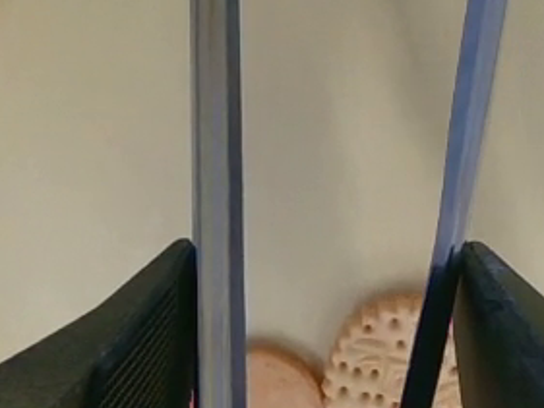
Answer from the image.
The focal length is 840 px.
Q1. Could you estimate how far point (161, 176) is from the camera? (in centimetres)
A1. 23.3

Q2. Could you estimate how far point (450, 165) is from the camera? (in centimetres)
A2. 21.5

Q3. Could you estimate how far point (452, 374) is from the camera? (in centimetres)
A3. 21.6

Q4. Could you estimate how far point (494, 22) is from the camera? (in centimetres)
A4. 20.5

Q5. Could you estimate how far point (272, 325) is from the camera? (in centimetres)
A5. 23.5

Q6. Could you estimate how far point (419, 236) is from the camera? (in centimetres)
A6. 22.1

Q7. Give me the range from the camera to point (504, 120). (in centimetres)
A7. 21.0

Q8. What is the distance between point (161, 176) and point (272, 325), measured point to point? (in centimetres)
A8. 5.1

